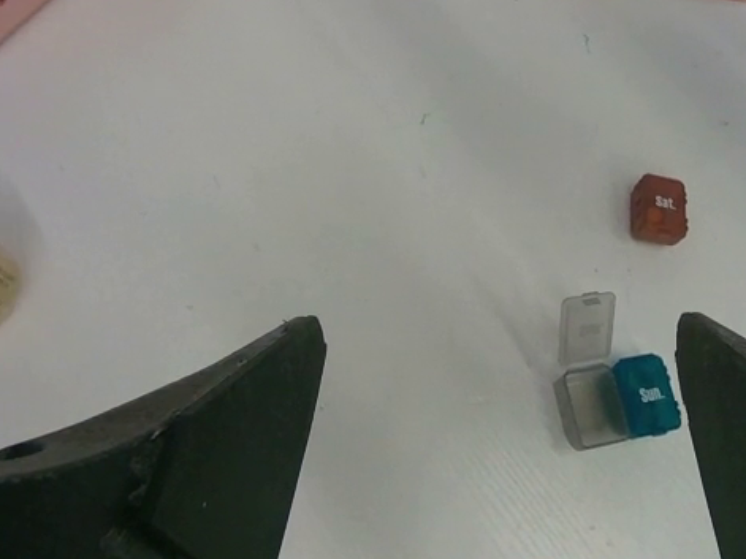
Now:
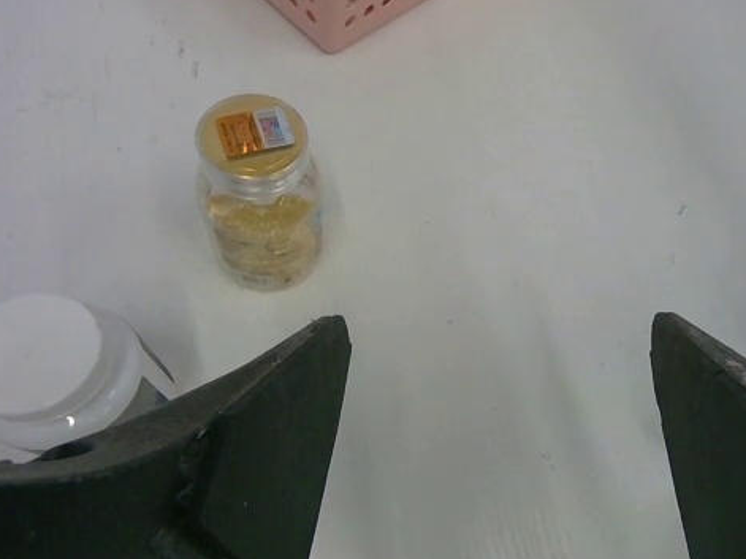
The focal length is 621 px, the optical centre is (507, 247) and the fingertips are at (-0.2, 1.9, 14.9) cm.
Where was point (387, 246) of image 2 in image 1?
[100, 253]
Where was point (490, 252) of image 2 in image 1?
[221, 223]
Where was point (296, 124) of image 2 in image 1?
out of view
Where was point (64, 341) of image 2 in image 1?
out of view
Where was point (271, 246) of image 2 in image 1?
out of view
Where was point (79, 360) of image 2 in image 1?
out of view
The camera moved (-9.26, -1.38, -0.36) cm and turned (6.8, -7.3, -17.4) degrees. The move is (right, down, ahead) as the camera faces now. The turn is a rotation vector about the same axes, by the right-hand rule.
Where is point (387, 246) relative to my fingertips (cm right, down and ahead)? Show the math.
Match in image 1: (100, 253)
Lens distortion: small
Corrected for the turn = (100, 253) rotated by (-6.8, 7.3, 17.4) degrees = (210, 221)
Shift in x = 210 - 387 = -177 px
Pixels from centre = 210 - 507 = -297 px
Depth = (focal length · move right - pixels from centre · move ahead) / shift = (621 · (-9.26) - (-297) · (-0.36)) / (-177) = (-5750.46 - 106.92) / (-177) = -5857.38 / (-177) = 33.1 cm
Right of the camera = (x - centre x) · depth / focal length = (387 - 507) · 33.1 / 621 = -6.4 cm
Down from the camera = (y - centre y) · depth / focal length = (246 - 247) · 33.1 / 621 = -0.1 cm
Offset = (right, down, depth) - fingertips = (-6.4, -0.1, 33.1) - (-0.2, 1.9, 14.9) = (-6.2, -2.0, 18.2) cm
Between the fingers? no
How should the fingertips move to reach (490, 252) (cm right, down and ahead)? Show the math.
Match in image 1: (221, 223)
Lens distortion: small
Corrected for the turn = (221, 223) rotated by (-6.8, 7.3, 17.4) degrees = (320, 227)
Shift in x = 320 - 490 = -170 px
Pixels from centre = 320 - 507 = -187 px
Depth = (focal length · move right - pixels from centre · move ahead) / shift = (621 · (-9.26) - (-187) · (-0.36)) / (-170) = (-5750.46 - 67.32) / (-170) = -5817.78 / (-170) = 34.2 cm
Right of the camera = (x - centre x) · depth / focal length = (490 - 507) · 34.2 / 621 = -0.9 cm
Down from the camera = (y - centre y) · depth / focal length = (252 - 247) · 34.2 / 621 = 0.3 cm
Offset = (right, down, depth) - fingertips = (-0.9, 0.3, 34.2) - (-0.2, 1.9, 14.9) = (-0.7, -1.6, 19.3) cm
Between the fingers? no
